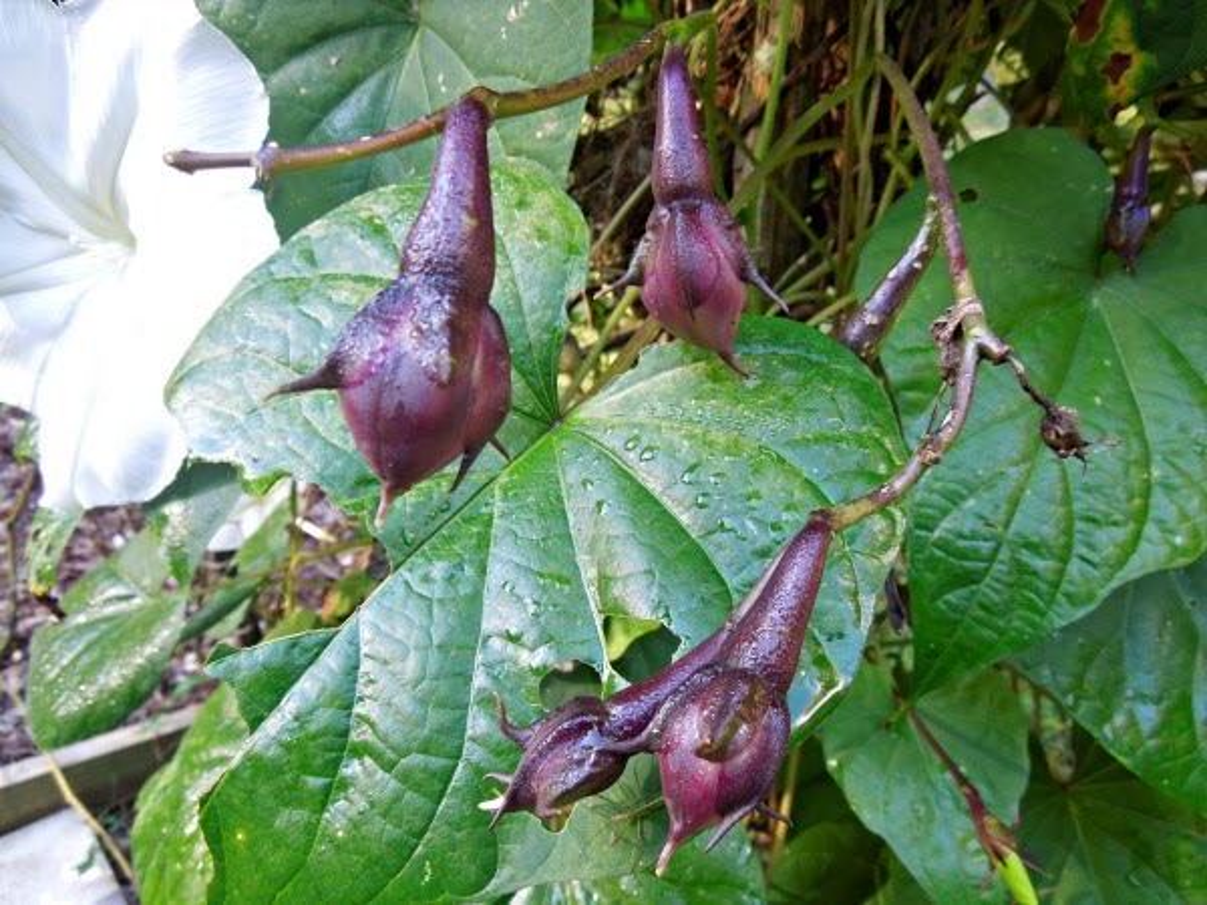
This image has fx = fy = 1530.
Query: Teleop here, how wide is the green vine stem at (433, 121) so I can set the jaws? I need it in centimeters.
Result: 0.4 cm wide.
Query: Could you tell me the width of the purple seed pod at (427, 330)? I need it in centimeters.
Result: That'd be about 2.2 cm.
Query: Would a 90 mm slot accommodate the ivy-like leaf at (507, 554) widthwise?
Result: No.
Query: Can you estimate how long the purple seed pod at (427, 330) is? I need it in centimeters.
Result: Approximately 6.0 cm.
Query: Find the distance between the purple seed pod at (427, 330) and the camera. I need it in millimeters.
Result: About 212 mm.
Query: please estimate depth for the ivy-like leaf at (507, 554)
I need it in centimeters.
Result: Close to 28.7 cm.
